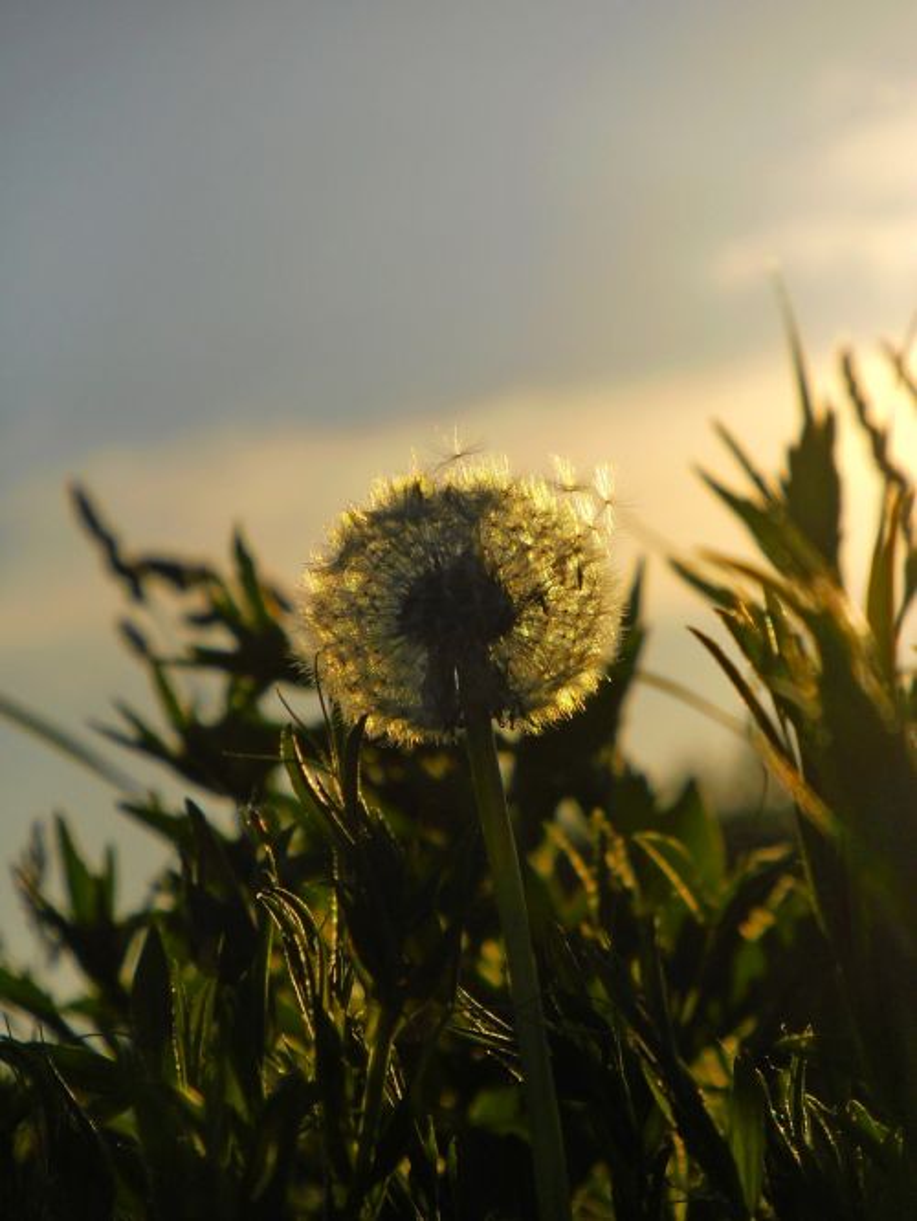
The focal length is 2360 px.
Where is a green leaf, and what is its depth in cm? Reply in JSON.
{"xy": [815, 488], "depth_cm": 35.4}
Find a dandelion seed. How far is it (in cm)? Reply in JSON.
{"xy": [461, 604], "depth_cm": 35.6}
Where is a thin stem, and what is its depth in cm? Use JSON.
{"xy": [375, 1095], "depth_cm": 31.1}
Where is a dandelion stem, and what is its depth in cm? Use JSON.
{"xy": [521, 972], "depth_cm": 31.7}
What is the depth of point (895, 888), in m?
0.32
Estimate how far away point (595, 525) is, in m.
0.39
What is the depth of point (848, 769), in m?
0.32
